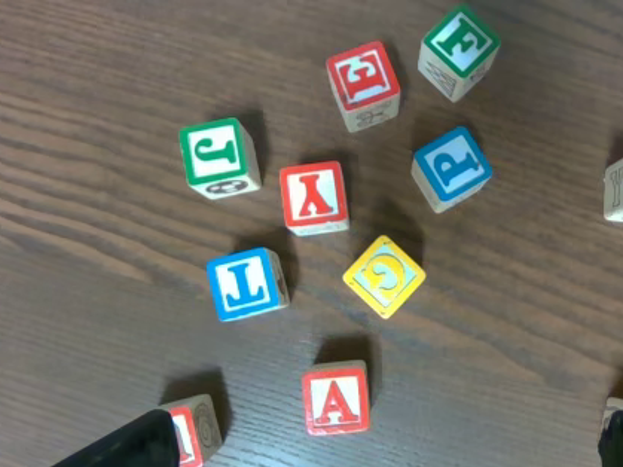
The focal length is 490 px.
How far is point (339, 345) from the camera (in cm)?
26.1
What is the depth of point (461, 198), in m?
0.25
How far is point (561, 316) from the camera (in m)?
0.26
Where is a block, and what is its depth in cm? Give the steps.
Location: (384, 275)
Edge pixels: (362, 254), (406, 298)
Span in the image = sqrt((406 - 362)^2 + (298 - 254)^2) = 62 px
Real span ≈ 3.0 cm
Distance = focal length * real span / span in the image = 490 * 3.0 / 62 = 23.7 cm
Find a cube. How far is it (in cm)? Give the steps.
Location: (449, 162)
Edge pixels: (434, 142), (467, 197)
Span in the image = sqrt((467 - 434)^2 + (197 - 142)^2) = 64 px
Real span ≈ 3.2 cm
Distance = focal length * real span / span in the image = 490 * 3.2 / 64 = 24.5 cm
